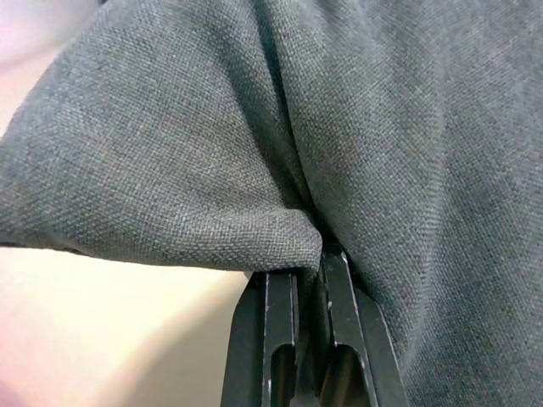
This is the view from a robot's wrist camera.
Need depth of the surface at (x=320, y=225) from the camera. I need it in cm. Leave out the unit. 8.9
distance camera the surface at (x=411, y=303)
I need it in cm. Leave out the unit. 7.8
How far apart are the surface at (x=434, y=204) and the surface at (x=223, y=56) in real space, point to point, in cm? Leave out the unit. 6.0
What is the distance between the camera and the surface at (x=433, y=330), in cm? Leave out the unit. 8.8
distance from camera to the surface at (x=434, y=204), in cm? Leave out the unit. 7.9
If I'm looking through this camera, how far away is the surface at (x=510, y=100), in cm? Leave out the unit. 8.6
